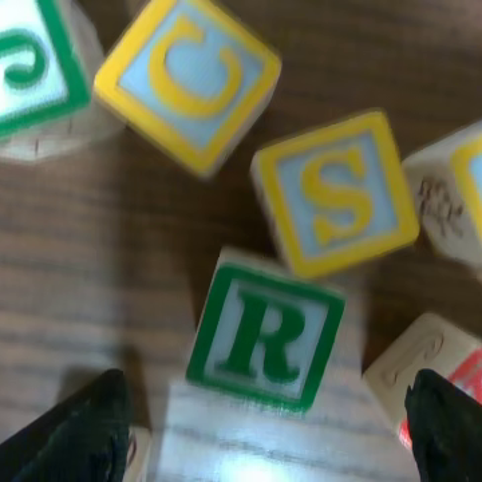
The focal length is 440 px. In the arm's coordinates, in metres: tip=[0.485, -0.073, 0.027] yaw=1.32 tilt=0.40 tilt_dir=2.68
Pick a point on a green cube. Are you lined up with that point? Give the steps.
Green cube: at (272, 315)
Spot straight below the gripper: (260, 390)
Gap right in the image ~ 0.002 m
Gap up in the image ~ 0.017 m
Image right, in the arm's axes = (cos(yaw), sin(yaw)) = (cos(1.32), sin(1.32)) = (0.248, 0.969)
Image up, in the arm's axes = (-sin(yaw), cos(yaw)) = (-0.969, 0.248)
Move = gap right * image right + gap up * image up = 0.002 * (0.248, 0.969) + 0.017 * (-0.969, 0.248) = (-0.016, 0.006) m
New position = tip + move = (0.485, -0.073) + (-0.016, 0.006) = (0.469, -0.067) m
Length of the move = sqrt((-0.016)**2 + 0.006**2) = 0.017 m
Lined up (within 0.02 m)? 0.017 < 0.02, so yes
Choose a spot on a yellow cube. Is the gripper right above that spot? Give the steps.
Yellow cube: at (186, 78)
Spot straight below the gripper: (260, 390)
Gap right in the image ~ -0.016 m
Gap up in the image ~ 0.067 m
Image right, in the arm's axes = (cos(yaw), sin(yaw)) = (cos(1.32), sin(1.32)) = (0.248, 0.969)
Image up, in the arm's axes = (-sin(yaw), cos(yaw)) = (-0.969, 0.248)
Move = gap right * image right + gap up * image up = -0.016 * (0.248, 0.969) + 0.067 * (-0.969, 0.248) = (-0.069, 0.001) m
New position = tip + move = (0.485, -0.073) + (-0.069, 0.001) = (0.416, -0.072) m
Length of the move = sqrt((-0.069)**2 + 0.001**2) = 0.069 m
Lined up (within 0.02 m)? 0.069 >= 0.02, so no
